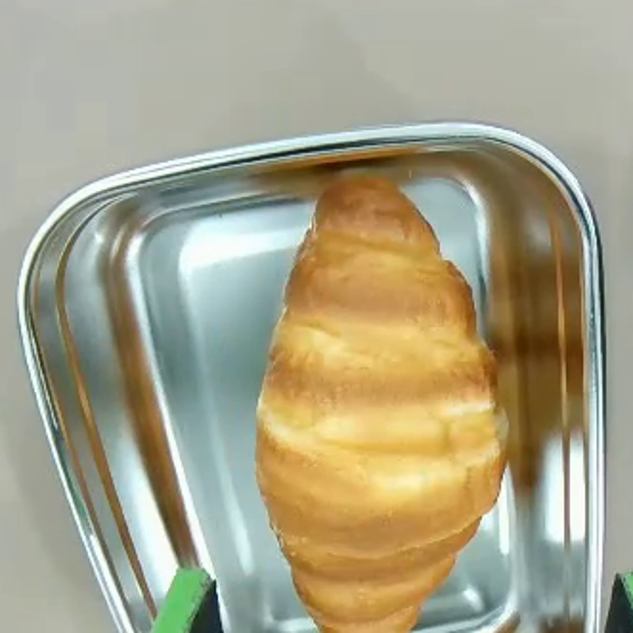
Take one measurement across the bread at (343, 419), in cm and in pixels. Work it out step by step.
True size ≈ 6.1 cm
Opposite edges: (257, 419), (500, 419)
Size in pixels = 500 - 257 = 243 px
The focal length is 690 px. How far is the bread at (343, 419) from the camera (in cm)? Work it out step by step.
Depth = focal length × true size / size in pixels = 690 × 6.1 / 243 = 17.3 cm
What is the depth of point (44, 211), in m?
0.179
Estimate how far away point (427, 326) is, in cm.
16.7
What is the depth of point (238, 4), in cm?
16.6
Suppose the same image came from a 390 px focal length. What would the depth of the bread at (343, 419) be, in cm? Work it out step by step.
Depth = focal length × true size / size in pixels = 390 × 6.1 / 243 = 9.8 cm
